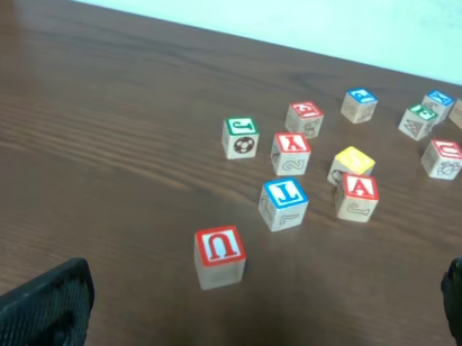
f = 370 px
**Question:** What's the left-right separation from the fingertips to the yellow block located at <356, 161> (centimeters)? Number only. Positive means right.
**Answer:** +8.8

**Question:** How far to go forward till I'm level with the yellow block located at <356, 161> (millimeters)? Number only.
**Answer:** 241

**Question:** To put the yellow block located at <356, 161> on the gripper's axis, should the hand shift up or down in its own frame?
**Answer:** down

